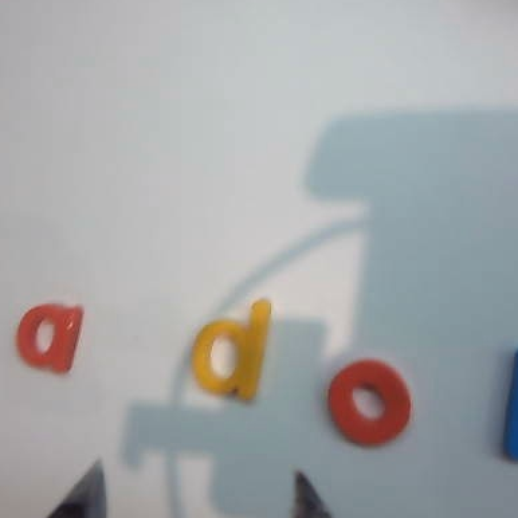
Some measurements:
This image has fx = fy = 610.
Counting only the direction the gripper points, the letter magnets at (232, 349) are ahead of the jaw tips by 0.092 m.
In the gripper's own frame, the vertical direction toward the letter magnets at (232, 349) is down.
